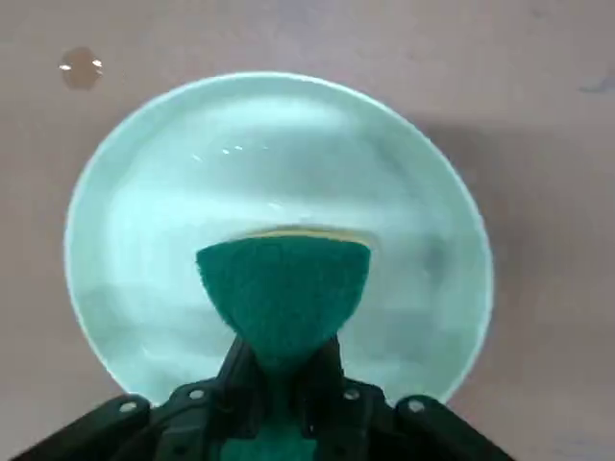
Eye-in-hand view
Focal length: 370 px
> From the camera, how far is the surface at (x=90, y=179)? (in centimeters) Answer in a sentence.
The surface at (x=90, y=179) has a depth from the camera of 15.1 cm.
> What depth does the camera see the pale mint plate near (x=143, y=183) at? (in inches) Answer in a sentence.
From where the picture was taken, the pale mint plate near (x=143, y=183) is about 6.4 in away.
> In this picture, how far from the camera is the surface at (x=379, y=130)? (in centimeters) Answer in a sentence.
The distance from the camera to the surface at (x=379, y=130) is 14.0 cm.
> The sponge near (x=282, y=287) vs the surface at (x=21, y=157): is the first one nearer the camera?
Yes.
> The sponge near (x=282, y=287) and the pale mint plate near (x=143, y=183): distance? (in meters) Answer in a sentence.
The straight-line distance between the sponge near (x=282, y=287) and the pale mint plate near (x=143, y=183) is 0.083 m.
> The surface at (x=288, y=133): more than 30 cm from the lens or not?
No.
